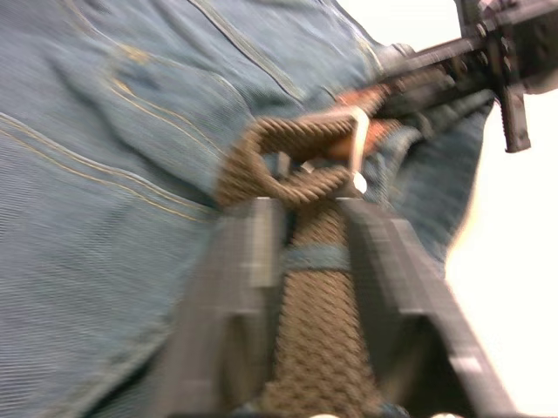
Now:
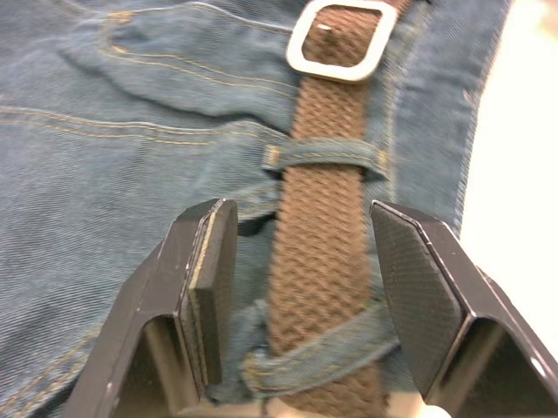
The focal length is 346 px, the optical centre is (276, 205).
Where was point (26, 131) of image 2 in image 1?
out of view
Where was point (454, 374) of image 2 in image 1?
on the gripper
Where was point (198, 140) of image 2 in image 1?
[188, 214]
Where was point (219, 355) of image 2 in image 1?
on the gripper
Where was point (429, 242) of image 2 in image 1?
on the gripper
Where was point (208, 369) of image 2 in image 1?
on the gripper
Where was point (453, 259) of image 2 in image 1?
on the gripper
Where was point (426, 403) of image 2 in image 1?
on the gripper
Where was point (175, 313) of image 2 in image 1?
on the gripper
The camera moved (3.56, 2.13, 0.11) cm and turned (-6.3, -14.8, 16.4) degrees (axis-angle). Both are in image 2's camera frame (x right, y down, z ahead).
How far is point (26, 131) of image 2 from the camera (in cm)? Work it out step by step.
In image 1: out of view, so can't triangulate
Depth by eye ≈ 17.0 cm
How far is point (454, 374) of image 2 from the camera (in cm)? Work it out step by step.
In image 1: it moves with the camera, so can't triangulate
Depth by eye ≈ 6.1 cm
